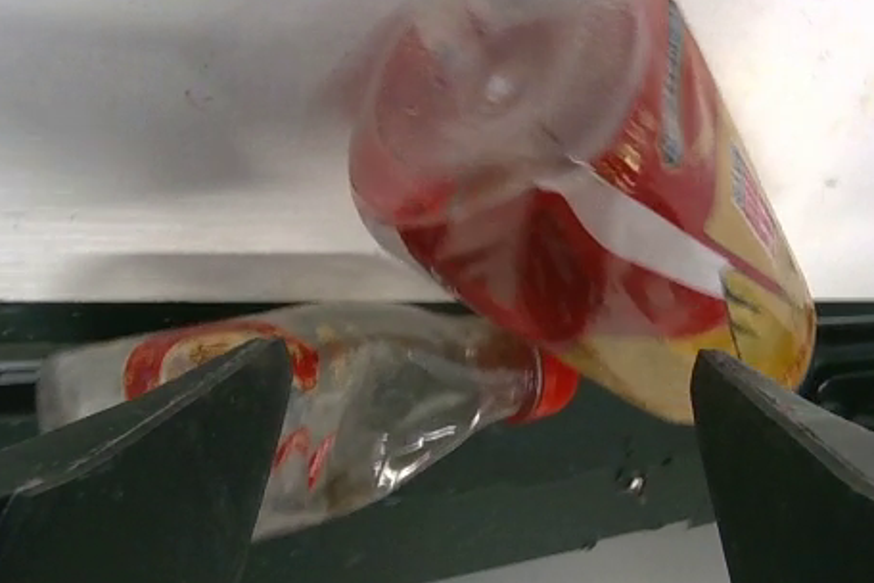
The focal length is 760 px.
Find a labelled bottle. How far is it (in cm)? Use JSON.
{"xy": [397, 382], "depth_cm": 20.4}
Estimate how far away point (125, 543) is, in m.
0.091
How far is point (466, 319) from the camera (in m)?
0.232
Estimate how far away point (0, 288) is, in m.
0.173
